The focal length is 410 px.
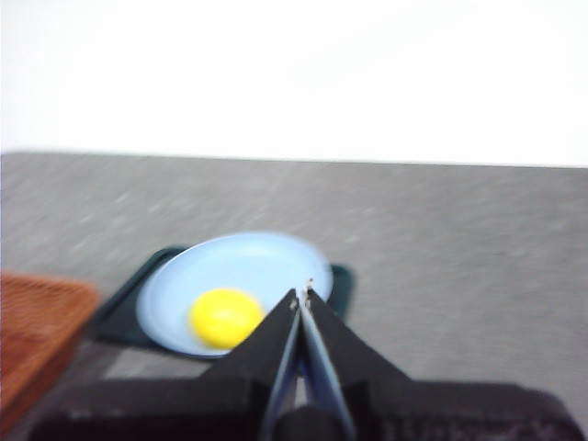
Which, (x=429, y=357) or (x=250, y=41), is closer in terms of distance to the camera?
(x=429, y=357)

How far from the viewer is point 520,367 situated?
1.226 ft

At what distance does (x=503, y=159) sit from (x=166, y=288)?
2.003ft

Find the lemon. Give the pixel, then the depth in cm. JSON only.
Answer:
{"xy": [223, 317], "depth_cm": 37.3}

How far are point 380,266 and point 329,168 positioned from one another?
1.003 ft

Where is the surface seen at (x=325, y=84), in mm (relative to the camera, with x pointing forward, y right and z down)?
(735, 43, -240)

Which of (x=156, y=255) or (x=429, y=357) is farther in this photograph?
(x=156, y=255)

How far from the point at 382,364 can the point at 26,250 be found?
0.643 meters

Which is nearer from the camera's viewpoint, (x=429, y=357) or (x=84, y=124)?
(x=429, y=357)

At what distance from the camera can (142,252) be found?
1.855ft

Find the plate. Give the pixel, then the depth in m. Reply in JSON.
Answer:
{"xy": [248, 267], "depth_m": 0.502}

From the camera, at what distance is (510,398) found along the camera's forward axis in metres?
0.055

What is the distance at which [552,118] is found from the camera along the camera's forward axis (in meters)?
0.689

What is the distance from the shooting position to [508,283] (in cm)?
47.1

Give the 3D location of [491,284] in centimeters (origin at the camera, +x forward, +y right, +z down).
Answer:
(47.1, 21.6, 7.4)

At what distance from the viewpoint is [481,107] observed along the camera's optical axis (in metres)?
0.703

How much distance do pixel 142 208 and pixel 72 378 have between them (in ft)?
1.099

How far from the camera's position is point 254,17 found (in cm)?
70.3

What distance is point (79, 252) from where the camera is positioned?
573mm
